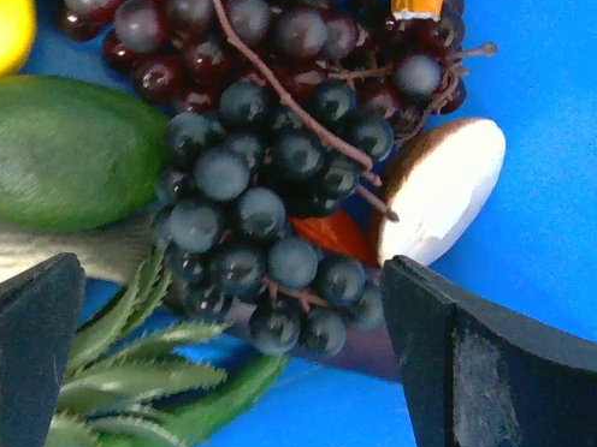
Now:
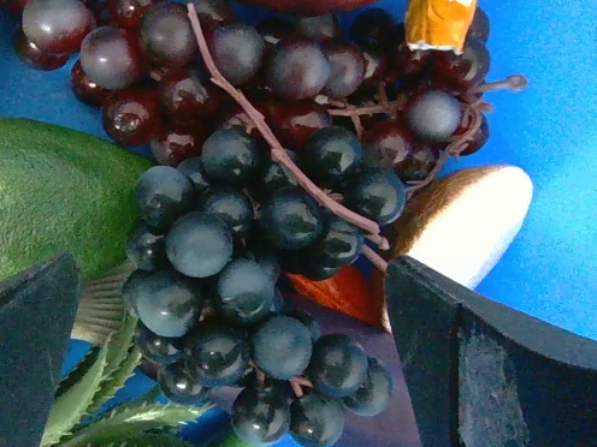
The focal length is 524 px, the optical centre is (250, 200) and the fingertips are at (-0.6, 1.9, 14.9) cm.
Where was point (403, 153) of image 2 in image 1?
[392, 109]
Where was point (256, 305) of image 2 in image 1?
[271, 222]
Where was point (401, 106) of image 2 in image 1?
[389, 70]
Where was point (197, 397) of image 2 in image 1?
[219, 314]
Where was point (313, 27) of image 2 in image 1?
[312, 0]
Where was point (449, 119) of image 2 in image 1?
[431, 78]
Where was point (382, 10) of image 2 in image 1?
out of view
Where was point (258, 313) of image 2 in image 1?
[272, 229]
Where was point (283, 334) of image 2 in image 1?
[293, 252]
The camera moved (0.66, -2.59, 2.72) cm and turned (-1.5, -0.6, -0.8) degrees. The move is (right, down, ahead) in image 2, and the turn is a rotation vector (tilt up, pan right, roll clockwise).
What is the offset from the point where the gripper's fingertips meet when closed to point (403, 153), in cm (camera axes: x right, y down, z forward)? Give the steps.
Match in image 1: (392, 109)
Lens distortion: small
Corrected for the turn = (392, 109) rotated by (1.5, 0.6, 0.8) degrees = (400, 97)
Disparity in y = 97 - 153 = -56 px
Pixels from centre = 97 - 200 = -103 px
Depth = (focal length * move down - pixels from centre * move ahead) / disparity = (524 * (-2.59) - (-103) * 2.72) / (-56) = (-1357.16 - (-280.16)) / (-56) = -1077 / (-56) = 19.2 cm
Right of the camera = (x - centre x) * depth / focal length = (403 - 250) * 19.2 / 524 = 5.6 cm
Down from the camera = (y - centre y) * depth / focal length = (153 - 200) * 19.2 / 524 = -1.7 cm
From the fingertips = (right, down, depth) - fingertips = (5.6, -1.7, 19.2) - (-0.6, 1.9, 14.9) = (6.2, -3.6, 4.3) cm
Between the fingers? no
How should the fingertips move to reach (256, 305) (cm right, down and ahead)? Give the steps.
Match in image 1: (271, 222)
Lens distortion: small
Corrected for the turn = (271, 222) rotated by (1.5, 0.6, 0.8) degrees = (276, 209)
Disparity in y = 209 - 305 = -96 px
Pixels from centre = 209 - 200 = 9 px
Depth = (focal length * move down - pixels from centre * move ahead) / disparity = (524 * (-2.59) - 9 * 2.72) / (-96) = (-1357.16 - 24.48) / (-96) = -1381.64 / (-96) = 14.4 cm
Right of the camera = (x - centre x) * depth / focal length = (256 - 250) * 14.4 / 524 = 0.2 cm
Down from the camera = (y - centre y) * depth / focal length = (305 - 200) * 14.4 / 524 = 2.9 cm
From the fingertips = (right, down, depth) - fingertips = (0.2, 2.9, 14.4) - (-0.6, 1.9, 14.9) = (0.8, 1.0, -0.5) cm
Between the fingers? yes
